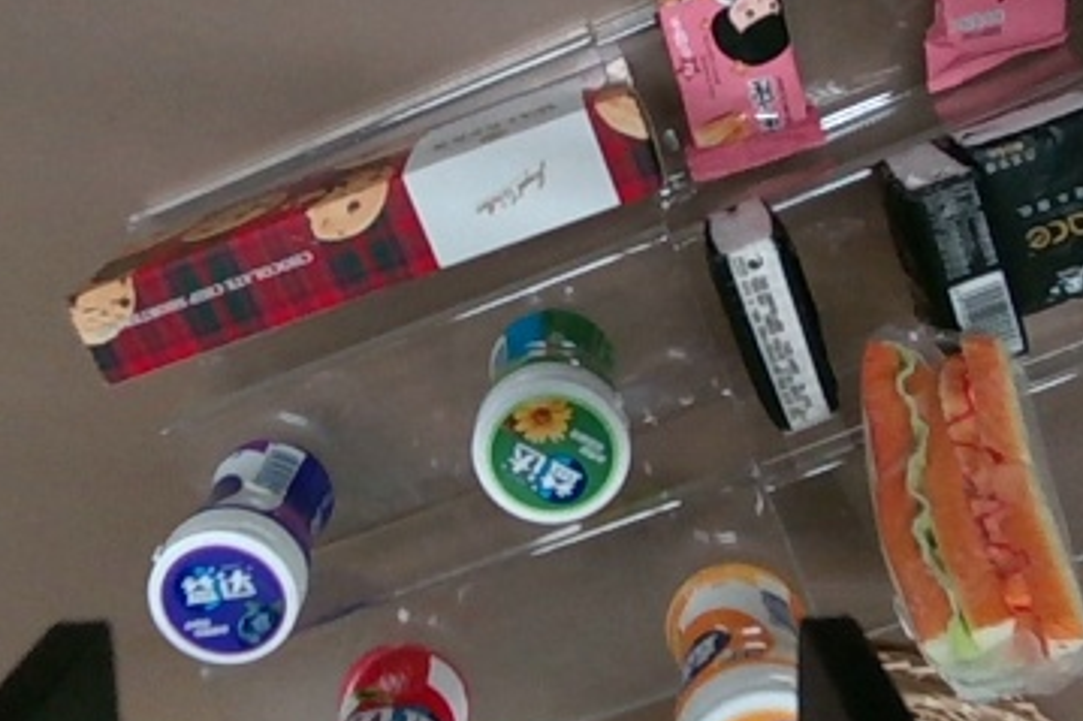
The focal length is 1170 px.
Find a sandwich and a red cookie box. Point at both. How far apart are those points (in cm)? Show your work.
Sandwich: at (966, 523), depth ≈ 34.2 cm
Red cookie box: at (559, 155), depth ≈ 43.5 cm
Gap across the image ≈ 16.5 cm
Depth gap = 43.5 - 34.2 = 9.3 cm
Straight-line distance = sqrt(gap across the image^2 + depth gap^2) = sqrt(16.5^2 + 9.3^2) = 18.9 cm
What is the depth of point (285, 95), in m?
0.545
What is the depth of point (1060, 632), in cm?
31.0
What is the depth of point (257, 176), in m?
0.551
